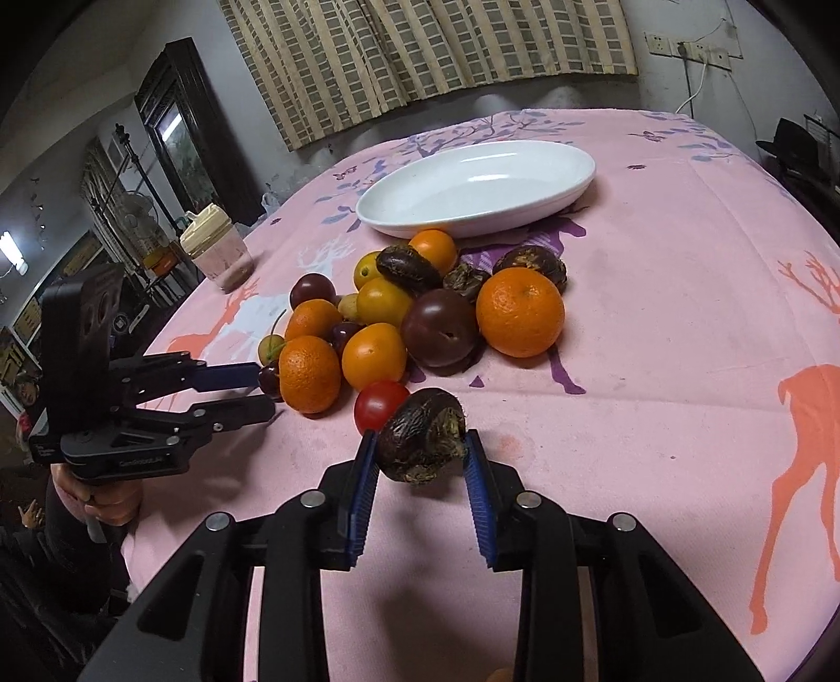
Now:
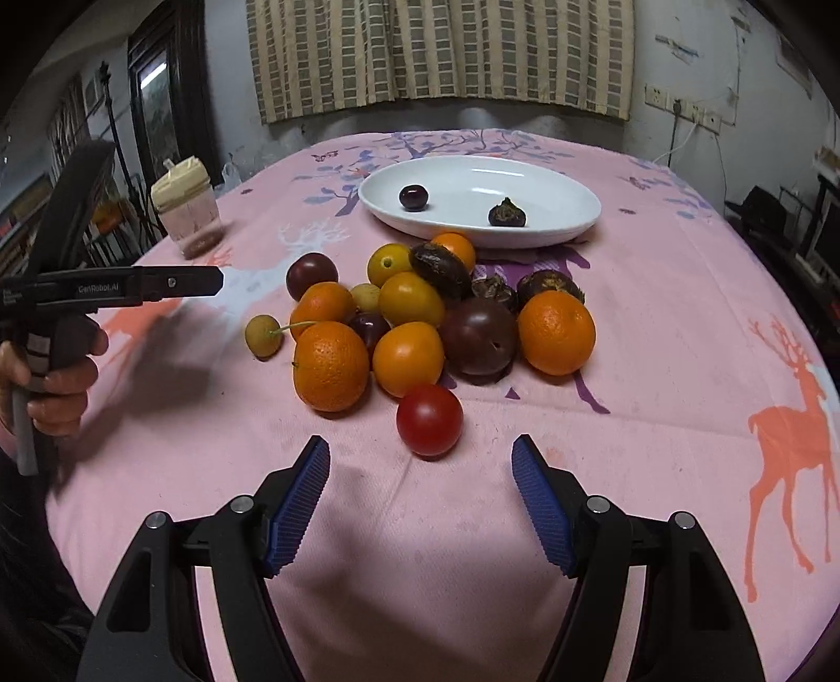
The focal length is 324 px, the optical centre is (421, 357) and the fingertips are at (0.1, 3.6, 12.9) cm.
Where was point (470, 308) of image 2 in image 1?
[424, 301]
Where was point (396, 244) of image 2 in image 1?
[374, 252]
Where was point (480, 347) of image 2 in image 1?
[430, 338]
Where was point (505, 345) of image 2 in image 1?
[459, 333]
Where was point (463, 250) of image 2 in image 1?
[439, 244]
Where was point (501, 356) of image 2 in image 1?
[457, 345]
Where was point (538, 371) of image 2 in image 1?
[505, 355]
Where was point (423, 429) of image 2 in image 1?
[370, 422]
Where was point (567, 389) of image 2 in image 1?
[540, 371]
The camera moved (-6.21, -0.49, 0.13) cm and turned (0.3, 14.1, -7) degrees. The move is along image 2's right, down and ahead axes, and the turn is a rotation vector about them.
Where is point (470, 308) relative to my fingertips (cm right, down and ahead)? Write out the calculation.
Match in image 1: (424, 301)
Lens distortion: small
With the camera's turn undone = (424, 301) rotated by (-0.3, -14.1, 7) degrees = (350, 297)
Disparity in x = 350 − 470 = -120 px
Pixels from centre = 350 − 421 = -71 px
Depth = (focal length × move right − pixels from centre × move ahead) / disparity = (324 × (-6.21) − (-71) × 0.13) / (-120) = (-2012.04 − (-9.23)) / (-120) = -2002.81 / (-120) = 16.7 cm
Right of the camera = (x − centre x) × depth / focal length = (470 − 421) × 16.7 / 324 = 2.5 cm
Down from the camera = (y − centre y) × depth / focal length = (308 − 357) × 16.7 / 324 = -2.5 cm
Offset = (right, down, depth) − fingertips = (2.5, -2.5, 16.7) − (0.1, 3.6, 12.9) = (2.4, -6.1, 3.8) cm
Between the fingers? no
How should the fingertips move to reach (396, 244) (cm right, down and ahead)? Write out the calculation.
Match in image 1: (374, 252)
Lens distortion: small
With the camera's turn undone = (374, 252) rotated by (-0.3, -14.1, 7) degrees = (303, 237)
Disparity in x = 303 − 396 = -93 px
Pixels from centre = 303 − 421 = -118 px
Depth = (focal length × move right − pixels from centre × move ahead) / disparity = (324 × (-6.21) − (-118) × 0.13) / (-93) = (-2012.04 − (-15.34)) / (-93) = -1996.7 / (-93) = 21.5 cm
Right of the camera ≈ -1.8 cm
Down from the camera ≈ -7.8 cm
Offset = (right, down, depth) − fingertips = (-1.8, -7.8, 21.5) − (0.1, 3.6, 12.9) = (-1.9, -11.4, 8.6) cm
Between the fingers? no
